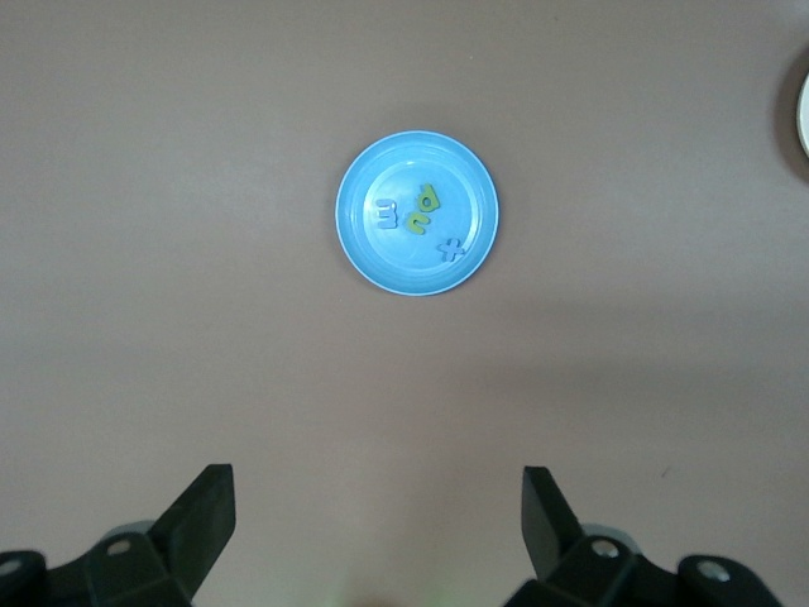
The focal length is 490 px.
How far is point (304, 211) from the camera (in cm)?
62.7
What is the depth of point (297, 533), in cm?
69.4
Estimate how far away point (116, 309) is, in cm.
65.4
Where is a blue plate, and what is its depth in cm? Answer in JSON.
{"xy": [417, 211], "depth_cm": 61.6}
